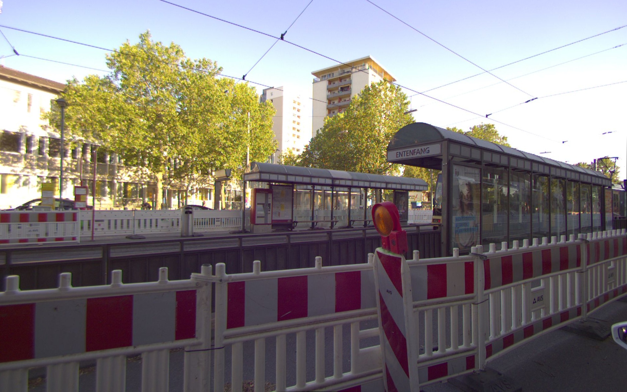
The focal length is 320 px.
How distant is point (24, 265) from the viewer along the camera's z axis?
718 cm

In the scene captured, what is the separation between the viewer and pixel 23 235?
34.4ft

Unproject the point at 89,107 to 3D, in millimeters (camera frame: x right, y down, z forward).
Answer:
(-18068, -6985, 25693)

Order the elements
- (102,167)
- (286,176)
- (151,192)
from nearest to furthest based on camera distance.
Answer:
(286,176), (102,167), (151,192)

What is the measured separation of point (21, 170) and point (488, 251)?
1525 inches

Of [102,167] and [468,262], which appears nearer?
[468,262]

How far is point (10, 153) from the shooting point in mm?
29327

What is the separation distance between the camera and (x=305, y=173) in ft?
54.7

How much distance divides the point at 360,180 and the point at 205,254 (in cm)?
997

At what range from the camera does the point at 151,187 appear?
39.7 metres

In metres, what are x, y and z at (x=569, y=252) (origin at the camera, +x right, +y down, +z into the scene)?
(2.95, 0.60, 3.74)

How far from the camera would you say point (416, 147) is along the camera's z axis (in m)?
7.08

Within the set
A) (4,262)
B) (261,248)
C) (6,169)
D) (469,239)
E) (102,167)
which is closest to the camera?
(469,239)

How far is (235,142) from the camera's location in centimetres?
3287

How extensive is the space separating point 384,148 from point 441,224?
2.29 meters

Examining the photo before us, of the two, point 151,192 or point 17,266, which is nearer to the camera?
point 17,266

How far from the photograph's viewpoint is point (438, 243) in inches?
257

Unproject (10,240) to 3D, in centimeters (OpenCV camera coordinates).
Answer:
(-854, 114, 899)

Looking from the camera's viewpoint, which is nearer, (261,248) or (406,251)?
(406,251)

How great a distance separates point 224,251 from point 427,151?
249 inches

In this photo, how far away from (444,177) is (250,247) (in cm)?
648

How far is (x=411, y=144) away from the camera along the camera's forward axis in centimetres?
719

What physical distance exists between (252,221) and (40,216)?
7.26 m
